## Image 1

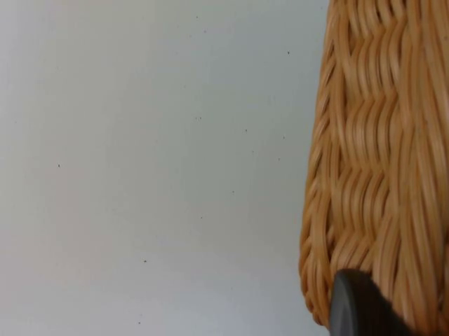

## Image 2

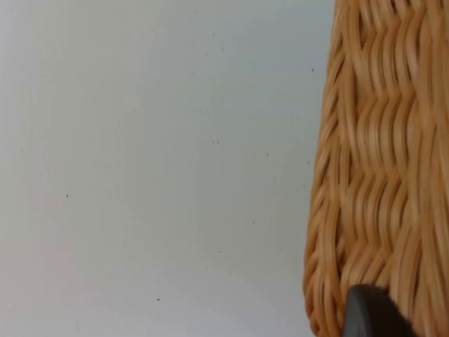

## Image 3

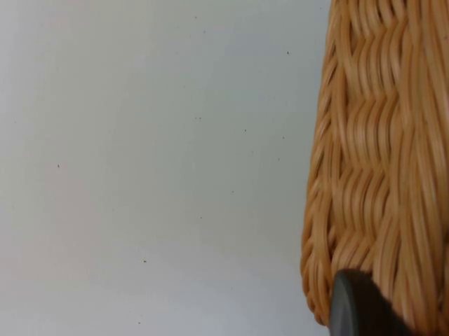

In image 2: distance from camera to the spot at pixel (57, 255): 9.2 inches.
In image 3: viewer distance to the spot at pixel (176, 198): 10.2 inches.
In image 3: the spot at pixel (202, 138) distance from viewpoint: 10.6 inches.
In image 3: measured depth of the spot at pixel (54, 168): 9.1 inches.
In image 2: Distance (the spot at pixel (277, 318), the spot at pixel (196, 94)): 5.4 inches.
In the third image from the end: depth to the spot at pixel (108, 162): 9.6 inches.
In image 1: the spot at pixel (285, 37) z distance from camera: 11.8 inches.
